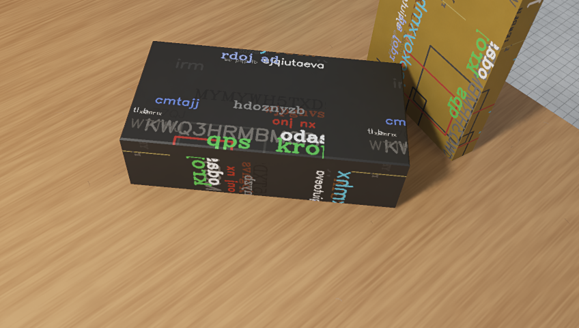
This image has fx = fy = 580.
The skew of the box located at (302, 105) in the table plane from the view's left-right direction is 4 deg.
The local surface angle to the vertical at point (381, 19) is 0 deg.
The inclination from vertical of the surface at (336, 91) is 90 deg.
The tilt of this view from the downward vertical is 39 deg.
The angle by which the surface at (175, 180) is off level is 90 deg.
